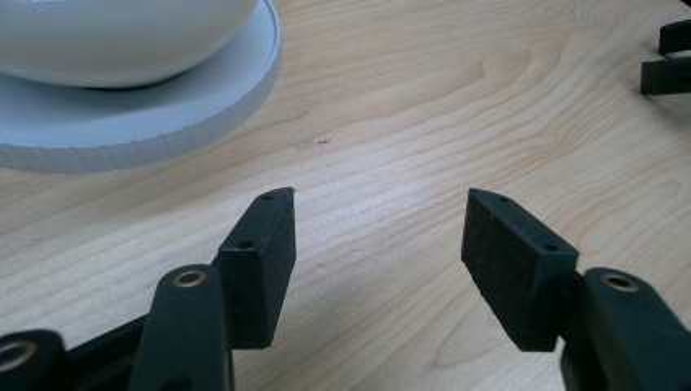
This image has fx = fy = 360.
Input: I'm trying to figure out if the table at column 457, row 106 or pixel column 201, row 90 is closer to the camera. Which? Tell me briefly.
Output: Should be pixel column 201, row 90.
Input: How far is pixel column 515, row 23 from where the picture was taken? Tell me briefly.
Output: About 280 mm from the camera.
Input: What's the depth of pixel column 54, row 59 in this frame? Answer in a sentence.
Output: It's about 104 mm away.
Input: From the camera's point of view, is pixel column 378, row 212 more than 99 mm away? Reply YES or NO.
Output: YES.
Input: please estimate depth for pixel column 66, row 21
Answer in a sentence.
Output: Its depth is about 96 mm.
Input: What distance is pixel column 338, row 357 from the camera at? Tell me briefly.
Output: Estimated at 124 mm.
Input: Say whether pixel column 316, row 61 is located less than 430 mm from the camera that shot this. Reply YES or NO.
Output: YES.
